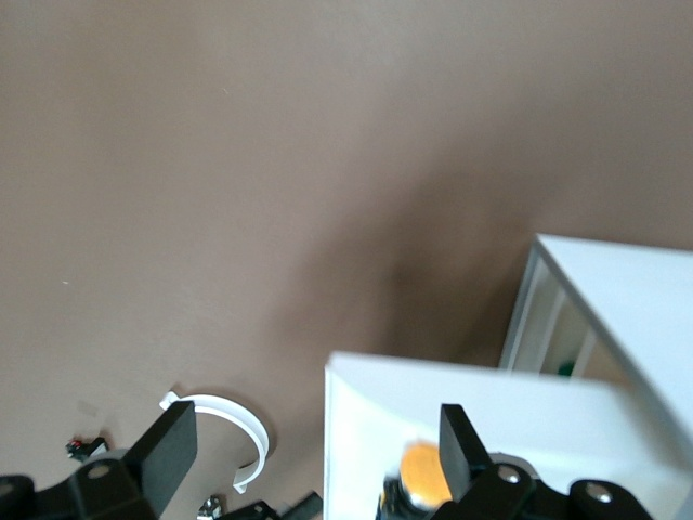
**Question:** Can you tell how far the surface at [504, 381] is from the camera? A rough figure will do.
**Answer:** Estimated at 24 centimeters.

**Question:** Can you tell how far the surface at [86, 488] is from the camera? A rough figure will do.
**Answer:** Estimated at 10 centimeters.

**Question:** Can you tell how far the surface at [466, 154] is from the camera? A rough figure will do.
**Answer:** Estimated at 40 centimeters.

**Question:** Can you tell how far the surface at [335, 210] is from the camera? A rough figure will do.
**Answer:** Estimated at 44 centimeters.

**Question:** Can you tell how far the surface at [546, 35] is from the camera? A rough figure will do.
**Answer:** Estimated at 35 centimeters.

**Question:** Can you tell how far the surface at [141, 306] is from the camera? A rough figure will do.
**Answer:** Estimated at 52 centimeters.

